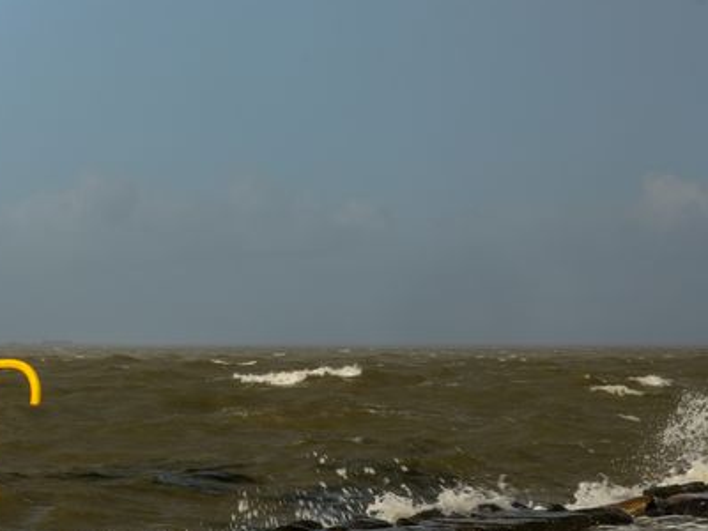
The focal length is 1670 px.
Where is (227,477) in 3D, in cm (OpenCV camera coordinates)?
(-154, 256, 2036)

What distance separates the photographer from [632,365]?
76720mm

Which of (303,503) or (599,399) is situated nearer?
(303,503)

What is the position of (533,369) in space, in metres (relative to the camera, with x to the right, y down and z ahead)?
(6.88, 3.97, 65.63)

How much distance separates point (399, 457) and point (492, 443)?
2.73m

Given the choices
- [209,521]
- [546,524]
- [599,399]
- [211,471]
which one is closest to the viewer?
[546,524]

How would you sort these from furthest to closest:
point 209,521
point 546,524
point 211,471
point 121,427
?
point 121,427 → point 211,471 → point 209,521 → point 546,524

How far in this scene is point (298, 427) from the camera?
27.6 meters

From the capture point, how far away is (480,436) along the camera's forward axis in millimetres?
26408

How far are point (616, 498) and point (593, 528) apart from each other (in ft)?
13.0

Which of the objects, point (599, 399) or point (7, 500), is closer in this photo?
point (7, 500)

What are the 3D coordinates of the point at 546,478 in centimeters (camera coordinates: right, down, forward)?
(237, 264, 2126)

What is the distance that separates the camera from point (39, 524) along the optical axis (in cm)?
1595

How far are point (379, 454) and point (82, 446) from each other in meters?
4.16

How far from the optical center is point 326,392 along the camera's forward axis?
118ft

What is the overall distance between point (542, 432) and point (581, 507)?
45.6ft

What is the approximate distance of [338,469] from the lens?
21784mm

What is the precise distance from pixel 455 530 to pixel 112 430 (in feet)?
49.9

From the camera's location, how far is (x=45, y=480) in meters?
19.3

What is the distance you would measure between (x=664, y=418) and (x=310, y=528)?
2061cm

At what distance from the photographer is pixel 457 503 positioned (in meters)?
15.7

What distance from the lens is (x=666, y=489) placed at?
15372 millimetres

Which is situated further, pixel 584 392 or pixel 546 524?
pixel 584 392
